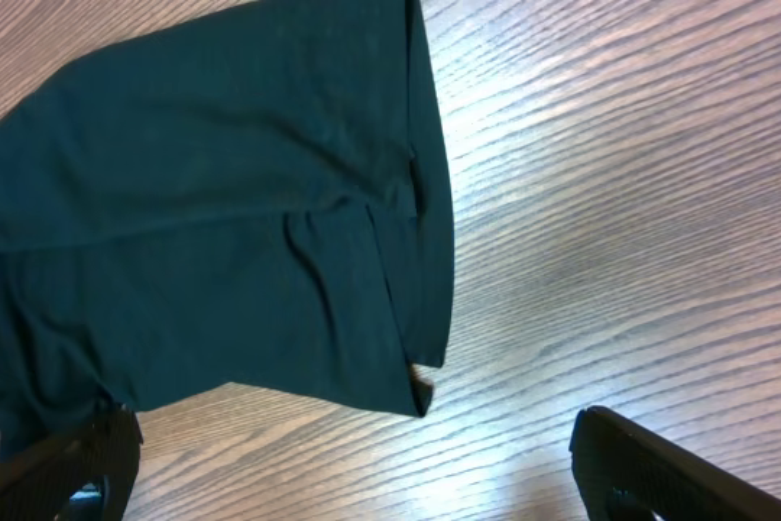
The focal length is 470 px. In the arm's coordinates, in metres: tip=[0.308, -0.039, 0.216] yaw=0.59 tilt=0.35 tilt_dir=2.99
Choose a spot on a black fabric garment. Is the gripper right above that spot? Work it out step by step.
Black fabric garment: pixel (177, 238)
Where the gripper would land: (447, 248)
Gap right in the picture ≈ -0.207 m
Gap up in the picture ≈ -0.002 m
Picture right, in the arm's axes = (cos(yaw), sin(yaw)) = (cos(0.59), sin(0.59)) = (0.831, 0.556)
Picture up, in the arm's axes = (-sin(yaw), cos(yaw)) = (-0.556, 0.831)
Move = gap right × picture right + gap up × picture up = -0.207 × (0.831, 0.556) + (-0.002) × (-0.556, 0.831) = (-0.171, -0.117) m
Goal = tip + move = (0.308, -0.039) + (-0.171, -0.117) = (0.137, -0.156) m
Distance to move = √((-0.171)² + (-0.117)²) = 0.207 m
Lined up (within 0.02 m)? 0.207 ≥ 0.02, so no
